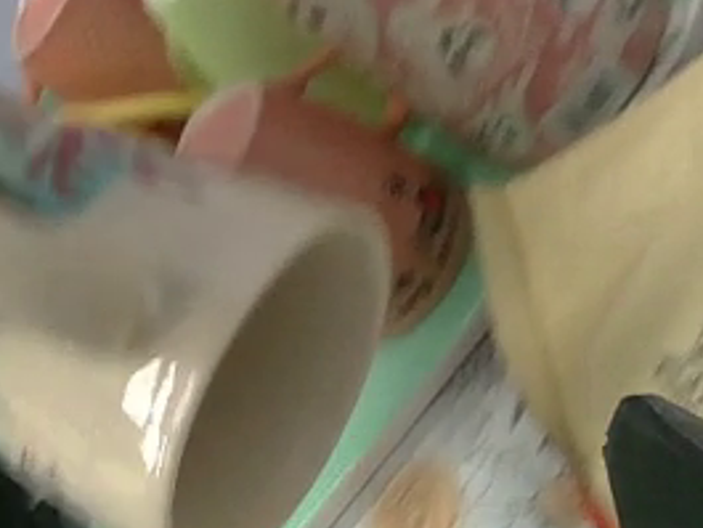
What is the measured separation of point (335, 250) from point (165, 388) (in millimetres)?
54

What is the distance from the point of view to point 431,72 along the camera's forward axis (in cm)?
34.9

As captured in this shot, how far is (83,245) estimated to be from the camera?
22.5cm

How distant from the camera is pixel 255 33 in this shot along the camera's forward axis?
40.9 centimetres

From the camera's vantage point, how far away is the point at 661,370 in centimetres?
28.8

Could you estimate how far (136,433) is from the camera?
222mm

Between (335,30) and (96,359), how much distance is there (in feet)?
0.50

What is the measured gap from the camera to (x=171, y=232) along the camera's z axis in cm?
23.4

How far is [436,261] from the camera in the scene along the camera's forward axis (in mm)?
387

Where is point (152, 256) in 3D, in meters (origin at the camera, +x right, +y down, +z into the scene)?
(-0.040, -0.002, 0.228)

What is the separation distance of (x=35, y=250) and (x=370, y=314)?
0.08 m

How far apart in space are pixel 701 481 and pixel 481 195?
0.24 metres

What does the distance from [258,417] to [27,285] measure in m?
0.07

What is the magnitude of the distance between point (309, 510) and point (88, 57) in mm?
224

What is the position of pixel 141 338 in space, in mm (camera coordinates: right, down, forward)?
(-41, 14, 221)

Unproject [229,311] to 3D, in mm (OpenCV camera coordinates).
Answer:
(-24, 9, 220)

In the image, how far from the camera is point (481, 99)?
0.36 metres

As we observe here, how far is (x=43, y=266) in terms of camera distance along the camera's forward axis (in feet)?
0.71
